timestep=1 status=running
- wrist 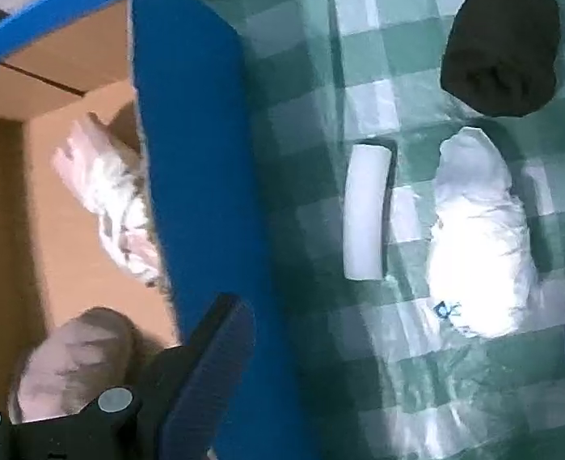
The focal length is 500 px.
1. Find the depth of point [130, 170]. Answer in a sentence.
The estimated depth of point [130, 170] from the camera is 10 in.
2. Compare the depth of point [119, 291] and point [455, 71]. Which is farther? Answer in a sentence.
Of point [119, 291] and point [455, 71], the one farther from the camera is point [119, 291].
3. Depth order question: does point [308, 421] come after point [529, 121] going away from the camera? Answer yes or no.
Yes.
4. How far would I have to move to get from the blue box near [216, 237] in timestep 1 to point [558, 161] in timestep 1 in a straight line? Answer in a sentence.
Taking depth into account, the blue box near [216, 237] in timestep 1 and point [558, 161] in timestep 1 are 7 in apart.
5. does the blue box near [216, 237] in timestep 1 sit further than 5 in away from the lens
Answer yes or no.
Yes.
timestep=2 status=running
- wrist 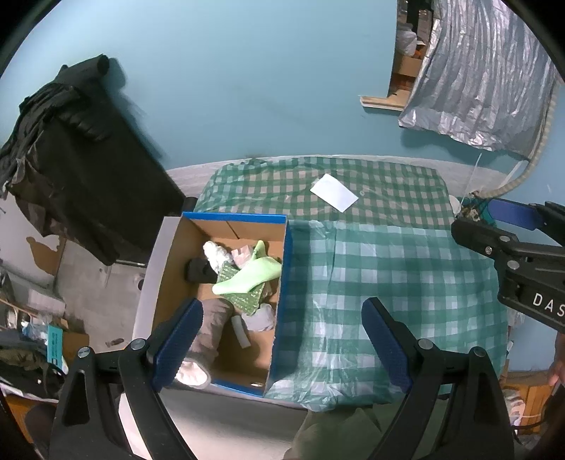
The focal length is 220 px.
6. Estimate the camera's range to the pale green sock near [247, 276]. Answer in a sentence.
From where the picture was taken, the pale green sock near [247, 276] is about 15 in away.
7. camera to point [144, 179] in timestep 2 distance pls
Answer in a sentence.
Point [144, 179] in timestep 2 has a depth from the camera of 35 in.
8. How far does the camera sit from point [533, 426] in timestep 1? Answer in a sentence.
Point [533, 426] in timestep 1 appears at a camera distance of 9 in.
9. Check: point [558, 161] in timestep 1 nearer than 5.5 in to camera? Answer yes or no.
No.
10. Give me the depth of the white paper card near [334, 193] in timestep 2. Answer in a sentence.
From where the picture was taken, the white paper card near [334, 193] in timestep 2 is about 35 in away.
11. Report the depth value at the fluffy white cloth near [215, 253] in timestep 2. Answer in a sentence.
From the lens, the fluffy white cloth near [215, 253] in timestep 2 is about 17 in away.
